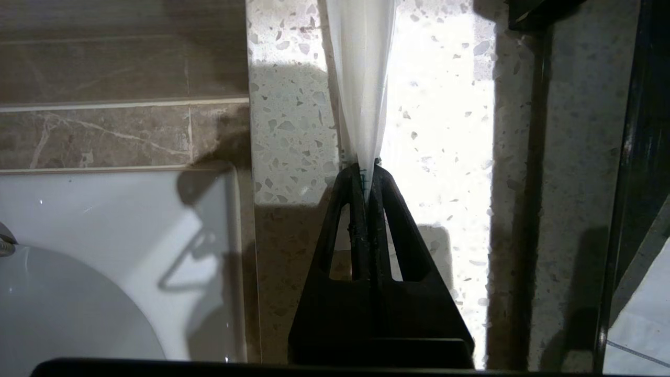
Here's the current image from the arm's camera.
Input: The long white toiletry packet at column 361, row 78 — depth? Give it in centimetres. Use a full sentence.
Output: Looking through the camera, the long white toiletry packet at column 361, row 78 is about 13.0cm away.
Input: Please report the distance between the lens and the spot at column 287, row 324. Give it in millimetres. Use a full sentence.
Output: The range from the camera to the spot at column 287, row 324 is 141mm.
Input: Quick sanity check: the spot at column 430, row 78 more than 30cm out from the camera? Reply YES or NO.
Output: NO.
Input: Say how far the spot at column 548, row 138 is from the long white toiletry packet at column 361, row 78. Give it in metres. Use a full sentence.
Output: The straight-line distance between the spot at column 548, row 138 and the long white toiletry packet at column 361, row 78 is 0.073m.
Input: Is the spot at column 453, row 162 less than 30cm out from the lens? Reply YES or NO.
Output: YES.
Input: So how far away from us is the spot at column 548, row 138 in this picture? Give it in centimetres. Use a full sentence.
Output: From the viewpoint of this photo, the spot at column 548, row 138 is 12.7cm away.
